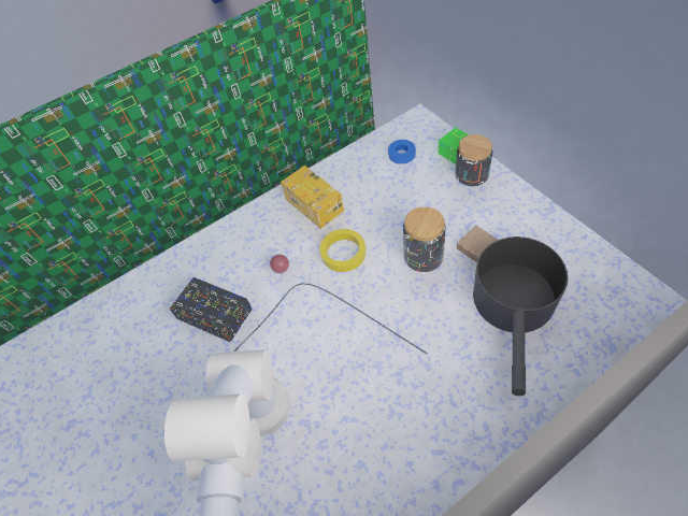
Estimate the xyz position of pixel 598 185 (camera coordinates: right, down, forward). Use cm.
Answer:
(109.2, -31.2, 219.7)

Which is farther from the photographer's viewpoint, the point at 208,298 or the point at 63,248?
the point at 63,248

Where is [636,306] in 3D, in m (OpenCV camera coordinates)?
(0.584, 0.097, 1.018)

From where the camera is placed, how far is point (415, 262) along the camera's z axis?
1094 millimetres

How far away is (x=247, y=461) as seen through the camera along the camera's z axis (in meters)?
0.735

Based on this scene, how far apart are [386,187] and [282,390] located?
566 mm

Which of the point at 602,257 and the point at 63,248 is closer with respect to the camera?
the point at 602,257

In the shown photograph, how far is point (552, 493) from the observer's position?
5.069 feet

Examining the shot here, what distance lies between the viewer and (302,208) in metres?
1.228

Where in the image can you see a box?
(475,243)

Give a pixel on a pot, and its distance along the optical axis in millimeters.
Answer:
[518,285], 1072 millimeters

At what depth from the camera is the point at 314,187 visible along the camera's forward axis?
47.76 inches

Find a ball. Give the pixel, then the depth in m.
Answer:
[280,263], 1.130 m

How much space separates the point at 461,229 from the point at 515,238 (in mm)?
164

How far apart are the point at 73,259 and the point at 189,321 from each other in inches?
20.93

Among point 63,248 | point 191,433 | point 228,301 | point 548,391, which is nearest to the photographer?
point 191,433

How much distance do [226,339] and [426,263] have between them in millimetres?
443

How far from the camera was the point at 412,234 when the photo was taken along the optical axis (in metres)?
1.028

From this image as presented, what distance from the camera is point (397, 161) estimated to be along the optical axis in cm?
131.1

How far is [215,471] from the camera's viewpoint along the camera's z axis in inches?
28.49
